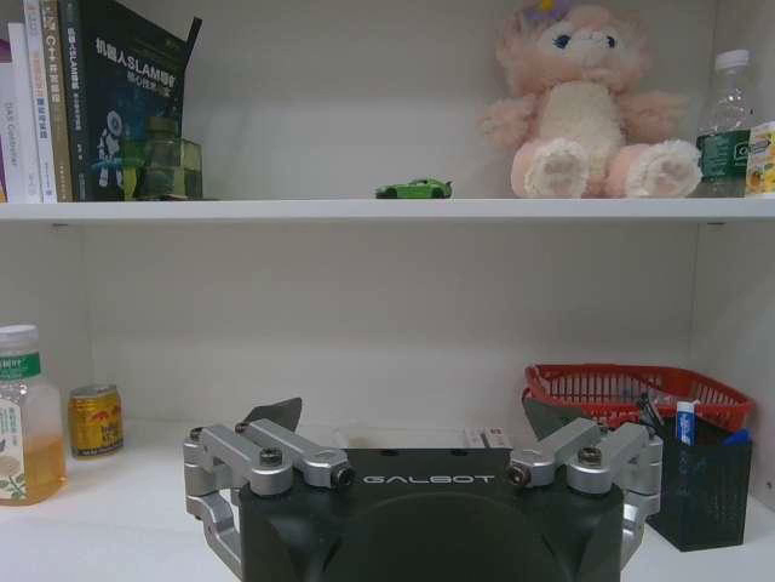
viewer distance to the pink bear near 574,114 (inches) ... 22.0
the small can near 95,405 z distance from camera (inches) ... 25.8
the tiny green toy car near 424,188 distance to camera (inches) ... 19.8
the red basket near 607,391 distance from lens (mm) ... 716
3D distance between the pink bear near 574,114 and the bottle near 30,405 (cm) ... 71.4
